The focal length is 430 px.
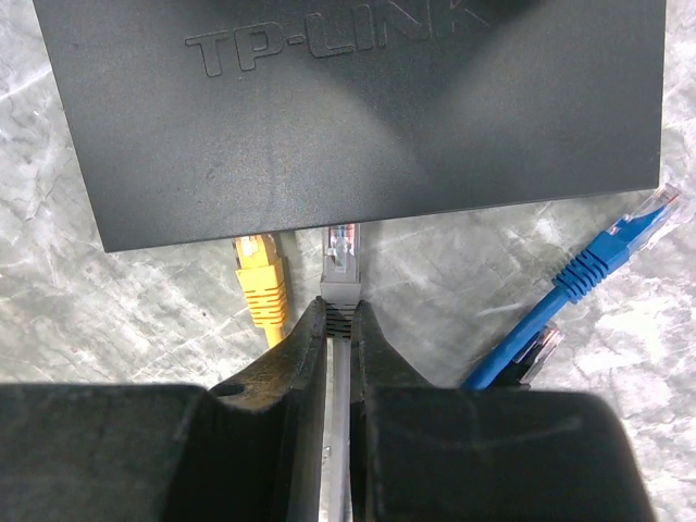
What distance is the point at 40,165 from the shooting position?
0.152m

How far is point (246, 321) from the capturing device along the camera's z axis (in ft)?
0.522

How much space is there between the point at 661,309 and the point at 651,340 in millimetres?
12

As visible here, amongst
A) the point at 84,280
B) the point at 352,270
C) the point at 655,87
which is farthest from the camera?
the point at 84,280

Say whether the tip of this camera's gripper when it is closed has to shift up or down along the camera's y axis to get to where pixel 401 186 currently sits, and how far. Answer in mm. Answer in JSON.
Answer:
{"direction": "up", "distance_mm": 38}

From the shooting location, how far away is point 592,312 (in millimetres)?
144

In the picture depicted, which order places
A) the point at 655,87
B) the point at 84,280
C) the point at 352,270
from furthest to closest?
the point at 84,280, the point at 352,270, the point at 655,87

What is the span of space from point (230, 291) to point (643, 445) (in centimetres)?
16.1

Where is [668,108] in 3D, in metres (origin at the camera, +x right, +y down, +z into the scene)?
(0.093, -0.045, 0.126)

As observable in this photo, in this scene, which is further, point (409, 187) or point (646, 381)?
point (646, 381)

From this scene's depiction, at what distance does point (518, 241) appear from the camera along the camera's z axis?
141 millimetres

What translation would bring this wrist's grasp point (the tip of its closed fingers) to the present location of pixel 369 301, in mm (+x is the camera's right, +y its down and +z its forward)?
(10, -3, 3)

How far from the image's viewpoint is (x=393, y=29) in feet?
0.349

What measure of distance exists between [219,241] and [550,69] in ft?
0.379

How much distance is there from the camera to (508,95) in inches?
4.26

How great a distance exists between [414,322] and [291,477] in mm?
95

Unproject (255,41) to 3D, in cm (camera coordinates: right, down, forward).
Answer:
(-2.6, -5.6, 11.0)

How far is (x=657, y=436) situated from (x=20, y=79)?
25.7cm

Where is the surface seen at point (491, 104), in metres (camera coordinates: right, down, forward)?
(0.035, -0.040, 0.110)

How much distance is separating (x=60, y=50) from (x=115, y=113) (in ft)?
0.070

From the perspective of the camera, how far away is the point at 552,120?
4.27 inches

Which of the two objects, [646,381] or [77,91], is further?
[646,381]

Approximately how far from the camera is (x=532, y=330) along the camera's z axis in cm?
14.1

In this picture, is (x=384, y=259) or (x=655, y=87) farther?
(x=384, y=259)

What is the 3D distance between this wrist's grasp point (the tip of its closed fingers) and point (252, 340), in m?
0.038

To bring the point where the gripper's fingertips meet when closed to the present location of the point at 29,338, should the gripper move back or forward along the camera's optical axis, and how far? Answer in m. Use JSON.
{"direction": "forward", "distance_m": 0.023}

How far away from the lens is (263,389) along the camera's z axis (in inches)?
2.93
